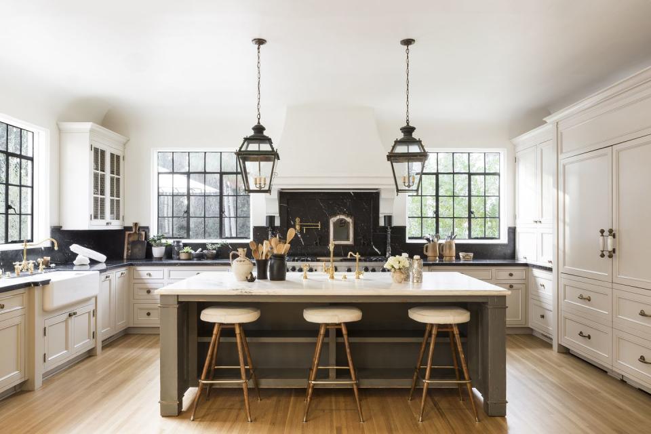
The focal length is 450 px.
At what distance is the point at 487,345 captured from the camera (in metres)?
3.19

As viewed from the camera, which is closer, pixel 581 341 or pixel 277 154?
pixel 277 154

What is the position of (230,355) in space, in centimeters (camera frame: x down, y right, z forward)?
(111, -76, 359)

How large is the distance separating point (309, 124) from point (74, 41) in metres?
2.69

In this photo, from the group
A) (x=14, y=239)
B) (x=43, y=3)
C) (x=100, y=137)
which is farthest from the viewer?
(x=100, y=137)

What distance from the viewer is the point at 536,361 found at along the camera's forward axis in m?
4.41

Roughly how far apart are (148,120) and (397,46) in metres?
3.80

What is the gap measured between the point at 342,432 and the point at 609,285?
8.86 ft

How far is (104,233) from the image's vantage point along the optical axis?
5.99 metres

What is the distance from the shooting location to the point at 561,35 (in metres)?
3.66

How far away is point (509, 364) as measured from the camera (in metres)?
4.32

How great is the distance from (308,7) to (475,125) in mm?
3778

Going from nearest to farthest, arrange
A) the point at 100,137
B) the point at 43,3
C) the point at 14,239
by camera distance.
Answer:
the point at 43,3 → the point at 14,239 → the point at 100,137

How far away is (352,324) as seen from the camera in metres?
3.64

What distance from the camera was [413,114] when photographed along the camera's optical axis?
6.07 m

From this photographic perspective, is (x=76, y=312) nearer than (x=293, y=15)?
No

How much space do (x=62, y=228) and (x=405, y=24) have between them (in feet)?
14.5

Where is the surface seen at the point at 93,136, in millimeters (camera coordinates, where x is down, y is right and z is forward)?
(-959, -2773, 5359)

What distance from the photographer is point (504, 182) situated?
6203 millimetres

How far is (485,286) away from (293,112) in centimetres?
340

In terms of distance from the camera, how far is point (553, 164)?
189 inches

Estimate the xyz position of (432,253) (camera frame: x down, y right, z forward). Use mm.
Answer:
(488, 1447, 6043)

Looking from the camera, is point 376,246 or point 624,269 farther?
point 376,246
